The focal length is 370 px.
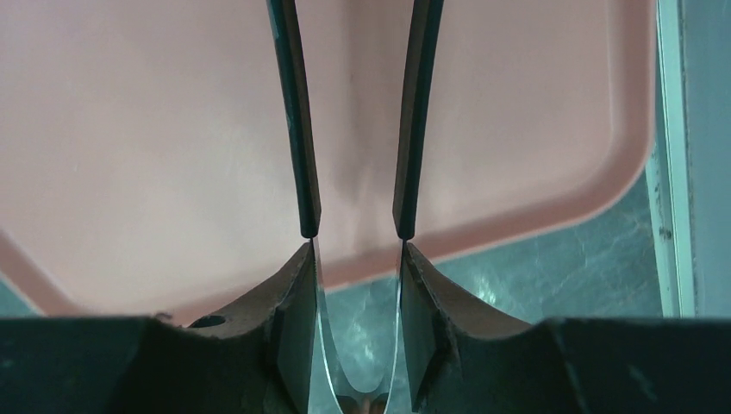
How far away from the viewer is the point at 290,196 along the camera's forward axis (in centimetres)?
17.4

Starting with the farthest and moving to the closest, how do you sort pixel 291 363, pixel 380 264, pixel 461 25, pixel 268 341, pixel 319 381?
pixel 319 381
pixel 380 264
pixel 461 25
pixel 291 363
pixel 268 341

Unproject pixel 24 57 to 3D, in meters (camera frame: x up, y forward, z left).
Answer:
(0.060, 0.146, 0.134)

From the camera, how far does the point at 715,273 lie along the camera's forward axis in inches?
7.94

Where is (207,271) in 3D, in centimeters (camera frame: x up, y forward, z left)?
(-3.3, 19.7, 8.3)

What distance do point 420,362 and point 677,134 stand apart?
166 mm

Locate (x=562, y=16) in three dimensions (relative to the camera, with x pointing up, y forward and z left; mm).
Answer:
(70, 136, -73)

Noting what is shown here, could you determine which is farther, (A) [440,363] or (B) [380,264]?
(B) [380,264]

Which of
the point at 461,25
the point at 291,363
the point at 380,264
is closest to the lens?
the point at 291,363

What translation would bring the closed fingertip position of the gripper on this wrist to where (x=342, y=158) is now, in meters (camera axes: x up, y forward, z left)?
(0.039, 0.015, 0.008)

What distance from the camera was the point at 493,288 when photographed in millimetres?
203

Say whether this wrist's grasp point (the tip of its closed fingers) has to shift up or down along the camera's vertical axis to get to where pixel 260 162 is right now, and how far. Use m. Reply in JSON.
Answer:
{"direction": "up", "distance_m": 0.037}

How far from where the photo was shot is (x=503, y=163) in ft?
0.54

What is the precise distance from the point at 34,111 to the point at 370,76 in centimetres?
14.3

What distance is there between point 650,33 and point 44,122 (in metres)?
0.24

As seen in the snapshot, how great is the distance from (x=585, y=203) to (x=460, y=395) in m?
0.14

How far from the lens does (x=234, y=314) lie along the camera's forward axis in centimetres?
7.8

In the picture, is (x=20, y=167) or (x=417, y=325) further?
(x=20, y=167)

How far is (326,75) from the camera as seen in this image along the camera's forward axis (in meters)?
0.15

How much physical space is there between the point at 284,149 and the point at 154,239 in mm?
86

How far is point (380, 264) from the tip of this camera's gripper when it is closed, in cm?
4.1

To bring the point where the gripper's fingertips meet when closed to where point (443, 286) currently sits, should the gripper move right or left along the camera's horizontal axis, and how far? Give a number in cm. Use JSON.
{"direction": "right", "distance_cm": 2.2}

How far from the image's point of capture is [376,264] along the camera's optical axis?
188 millimetres

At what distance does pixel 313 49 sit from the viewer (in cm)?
14.3

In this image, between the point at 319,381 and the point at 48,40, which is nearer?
the point at 48,40

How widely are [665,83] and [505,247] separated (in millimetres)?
100

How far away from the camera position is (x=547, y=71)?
0.475ft
